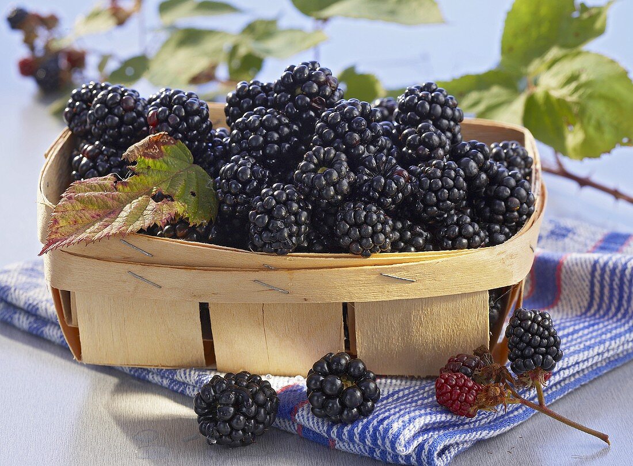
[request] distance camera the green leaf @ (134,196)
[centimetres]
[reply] 36.1 centimetres
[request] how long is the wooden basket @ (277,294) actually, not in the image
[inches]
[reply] 6.2 inches
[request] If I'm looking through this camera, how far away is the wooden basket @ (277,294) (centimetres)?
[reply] 34.8 centimetres
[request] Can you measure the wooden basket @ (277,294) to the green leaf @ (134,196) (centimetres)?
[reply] 6.1 centimetres
